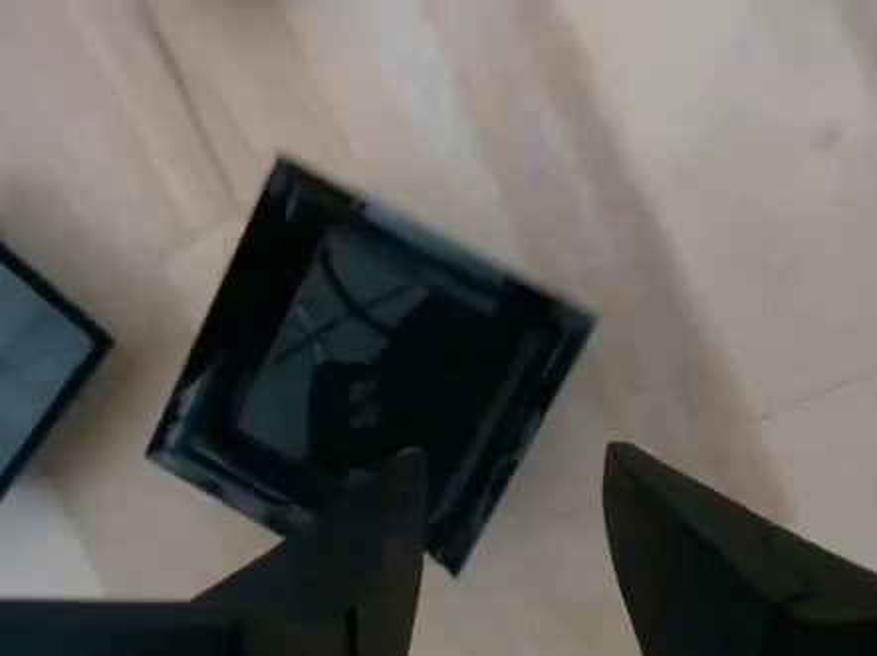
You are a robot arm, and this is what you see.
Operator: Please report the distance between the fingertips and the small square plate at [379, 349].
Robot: 1.2 inches
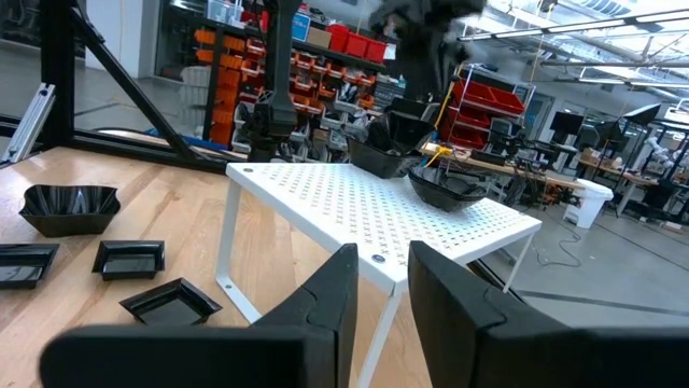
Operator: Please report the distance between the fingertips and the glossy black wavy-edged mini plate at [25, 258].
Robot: 15.2 inches
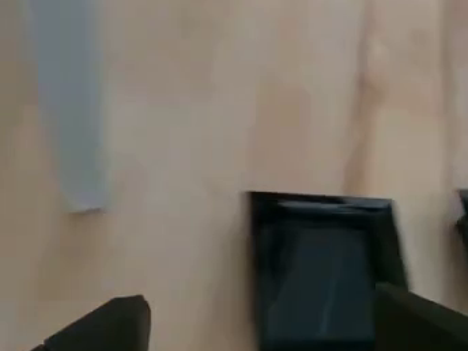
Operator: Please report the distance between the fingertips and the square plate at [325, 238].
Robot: 3.0 inches
